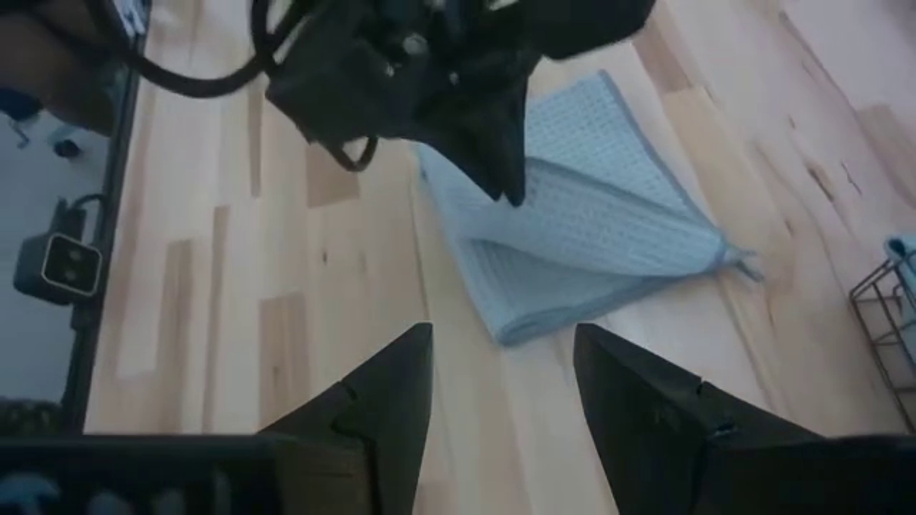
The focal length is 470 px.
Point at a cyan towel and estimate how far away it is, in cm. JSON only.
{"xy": [608, 235], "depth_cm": 28.1}
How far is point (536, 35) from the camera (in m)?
0.164
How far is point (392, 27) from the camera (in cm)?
15.3
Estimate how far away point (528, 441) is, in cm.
29.6
